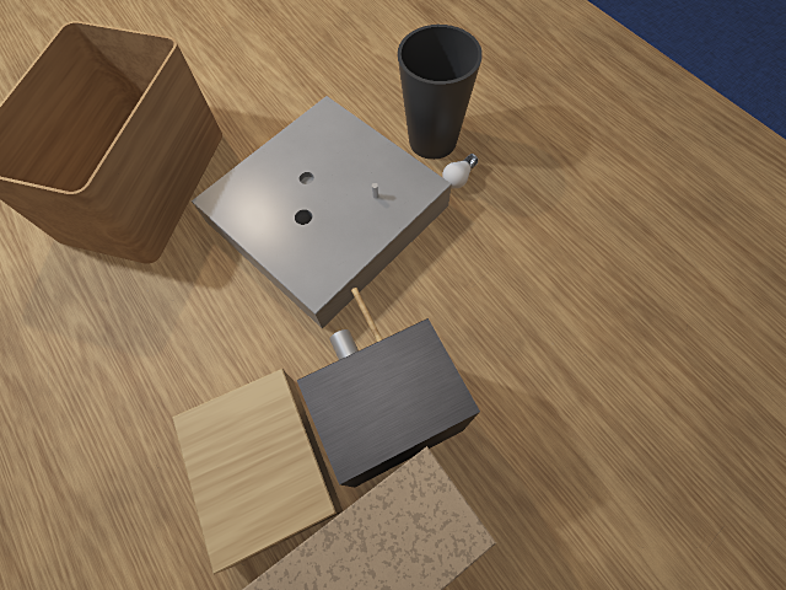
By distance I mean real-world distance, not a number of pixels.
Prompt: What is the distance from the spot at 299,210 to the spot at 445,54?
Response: 18.4cm

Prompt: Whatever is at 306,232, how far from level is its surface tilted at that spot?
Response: 0 deg

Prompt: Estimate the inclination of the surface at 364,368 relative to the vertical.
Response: 90 deg

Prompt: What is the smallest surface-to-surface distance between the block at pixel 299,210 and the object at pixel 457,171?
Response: 1.1cm

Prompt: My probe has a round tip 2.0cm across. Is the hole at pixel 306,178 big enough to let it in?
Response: no

